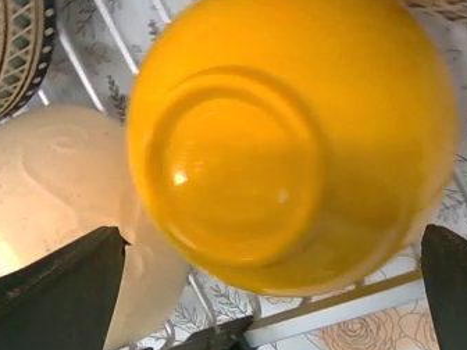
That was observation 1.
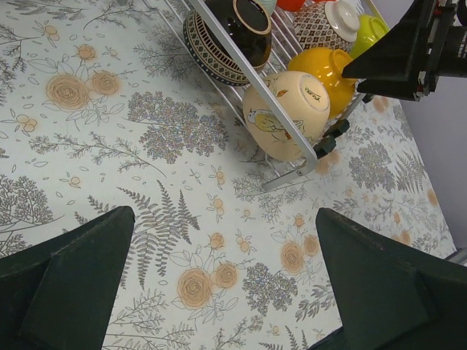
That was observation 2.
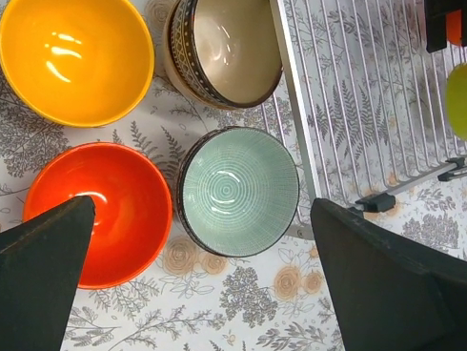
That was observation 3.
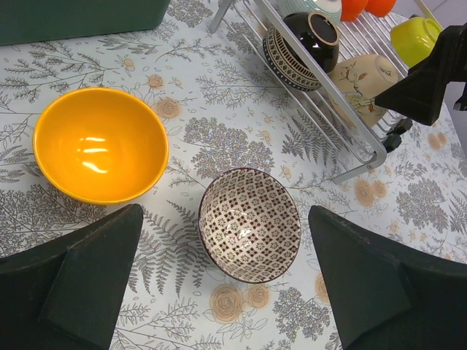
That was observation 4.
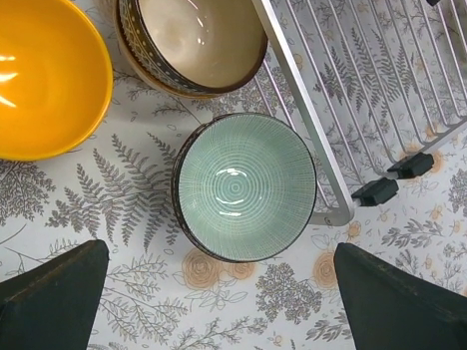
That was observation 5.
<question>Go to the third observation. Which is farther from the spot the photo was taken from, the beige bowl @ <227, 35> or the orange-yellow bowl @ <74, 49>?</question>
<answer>beige bowl</answer>
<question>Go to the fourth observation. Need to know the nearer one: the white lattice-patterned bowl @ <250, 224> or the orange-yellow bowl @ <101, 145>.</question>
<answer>orange-yellow bowl</answer>
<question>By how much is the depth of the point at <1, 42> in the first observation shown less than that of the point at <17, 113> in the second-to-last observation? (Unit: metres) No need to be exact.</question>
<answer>0.07</answer>
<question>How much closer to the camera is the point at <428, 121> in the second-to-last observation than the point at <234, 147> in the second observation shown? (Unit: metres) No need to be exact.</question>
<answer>0.09</answer>
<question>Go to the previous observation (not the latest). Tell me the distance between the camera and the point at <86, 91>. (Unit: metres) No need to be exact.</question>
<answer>0.26</answer>
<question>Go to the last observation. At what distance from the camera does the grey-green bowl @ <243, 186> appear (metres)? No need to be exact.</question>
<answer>0.32</answer>
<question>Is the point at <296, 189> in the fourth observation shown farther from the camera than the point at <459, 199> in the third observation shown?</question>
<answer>no</answer>
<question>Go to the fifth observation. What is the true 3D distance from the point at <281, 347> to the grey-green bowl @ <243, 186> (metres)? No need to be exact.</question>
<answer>0.19</answer>
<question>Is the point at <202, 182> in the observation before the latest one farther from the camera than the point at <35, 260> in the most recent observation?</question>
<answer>yes</answer>
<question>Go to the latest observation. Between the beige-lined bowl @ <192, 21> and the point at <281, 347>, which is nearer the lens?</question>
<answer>beige-lined bowl @ <192, 21></answer>
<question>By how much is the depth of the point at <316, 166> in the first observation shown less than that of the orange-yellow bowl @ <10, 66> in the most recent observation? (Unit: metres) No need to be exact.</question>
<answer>0.13</answer>
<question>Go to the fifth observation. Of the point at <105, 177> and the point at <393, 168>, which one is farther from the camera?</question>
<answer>point at <393, 168></answer>
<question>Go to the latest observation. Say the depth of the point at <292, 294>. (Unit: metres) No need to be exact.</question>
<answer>0.40</answer>
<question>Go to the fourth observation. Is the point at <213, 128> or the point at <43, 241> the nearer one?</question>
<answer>point at <43, 241></answer>
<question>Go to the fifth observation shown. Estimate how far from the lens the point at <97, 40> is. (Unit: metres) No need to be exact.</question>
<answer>0.26</answer>
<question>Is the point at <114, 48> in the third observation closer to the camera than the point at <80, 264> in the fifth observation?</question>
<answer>no</answer>
